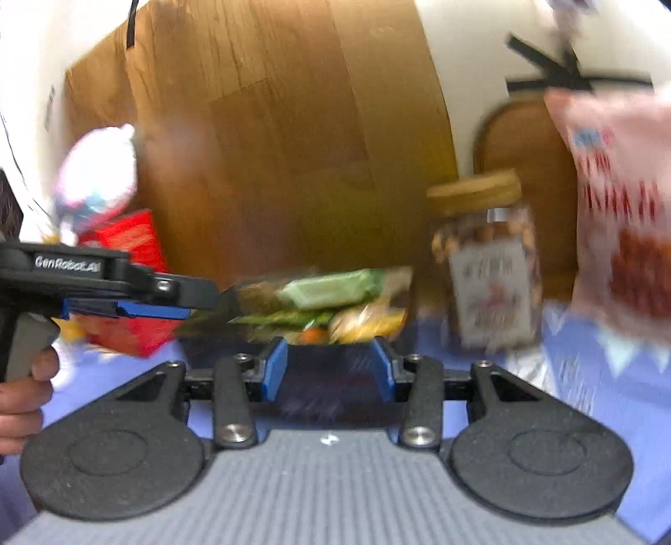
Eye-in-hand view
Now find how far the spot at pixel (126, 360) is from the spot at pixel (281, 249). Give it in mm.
285 mm
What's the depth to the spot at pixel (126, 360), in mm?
377 mm
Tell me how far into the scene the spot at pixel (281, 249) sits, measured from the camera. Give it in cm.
39.0 cm
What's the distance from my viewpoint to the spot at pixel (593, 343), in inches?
7.6 in
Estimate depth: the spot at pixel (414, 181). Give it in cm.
30.8 cm
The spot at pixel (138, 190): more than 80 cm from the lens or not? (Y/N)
N
